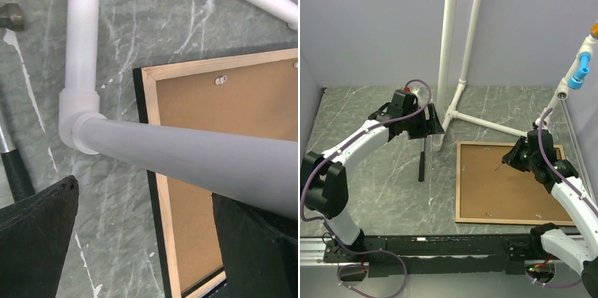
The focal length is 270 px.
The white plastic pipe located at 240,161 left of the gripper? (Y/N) N
